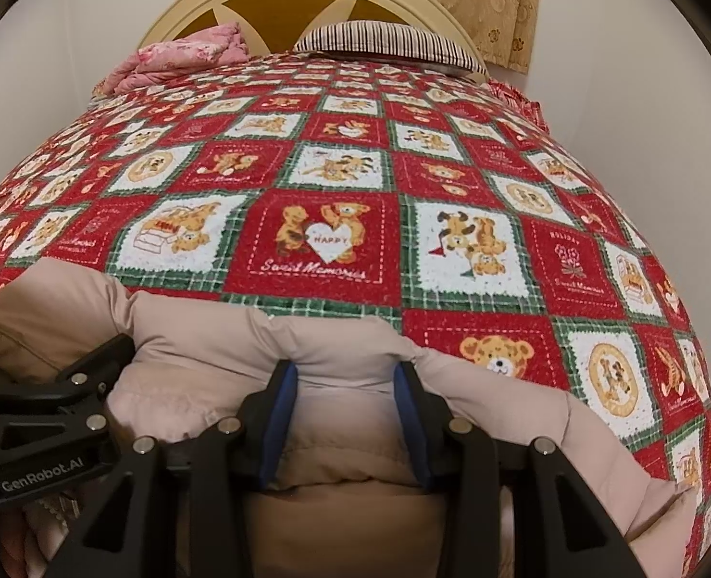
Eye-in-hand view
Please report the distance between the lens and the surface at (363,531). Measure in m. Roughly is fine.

Its depth is about 0.07 m.

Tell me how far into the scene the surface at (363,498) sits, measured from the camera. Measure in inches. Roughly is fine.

3 in, roughly.

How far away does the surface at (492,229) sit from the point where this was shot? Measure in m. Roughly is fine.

Somewhere near 0.19 m.

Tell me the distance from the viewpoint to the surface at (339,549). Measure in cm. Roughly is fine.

It's roughly 6 cm from the lens.

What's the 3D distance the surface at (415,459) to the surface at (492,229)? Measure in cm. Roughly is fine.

Somewhere around 16 cm.

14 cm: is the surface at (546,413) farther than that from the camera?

No

